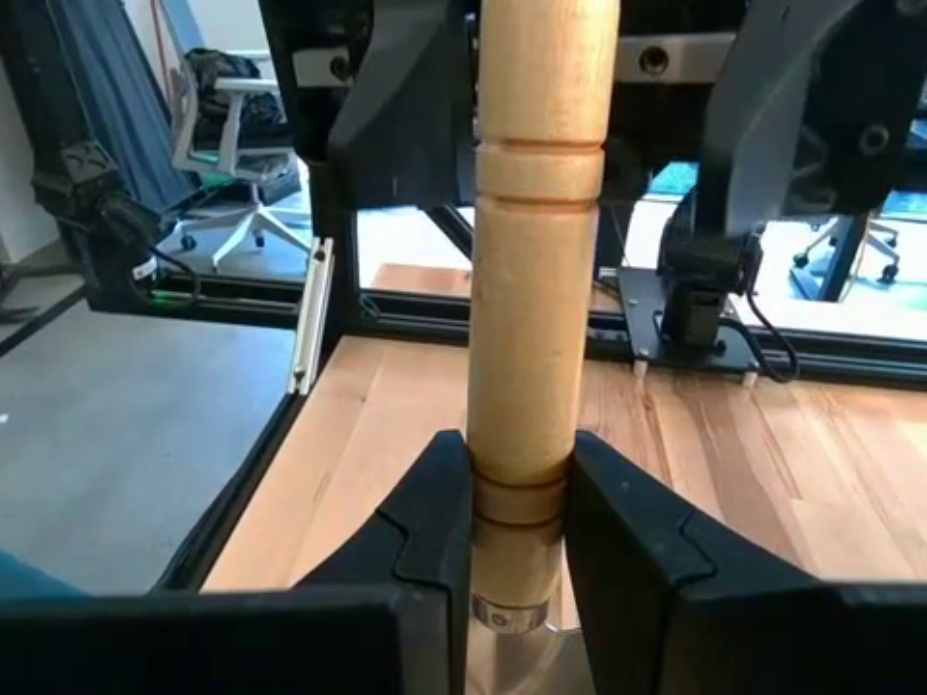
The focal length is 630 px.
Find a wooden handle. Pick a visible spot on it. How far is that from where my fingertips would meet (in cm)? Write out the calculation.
Where the fingertips would meet: at (525, 453), depth ≈ 10.9 cm
Wooden handle: at (549, 37), depth ≈ 7.1 cm
Forward = object depth - fingertip depth = 7.1 - 10.9 = -3.8 cm
Right of the fingertips ≈ -0.1 cm
Down from the fingertips ≈ -5.4 cm
Distance = sqrt(forward^2 + right^2 + down^2) = sqrt((-3.8)^2 + (-0.1)^2 + (-5.4)^2) = 6.6 cm
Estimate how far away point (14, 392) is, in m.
1.802
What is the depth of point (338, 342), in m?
0.644
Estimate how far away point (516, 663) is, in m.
0.099
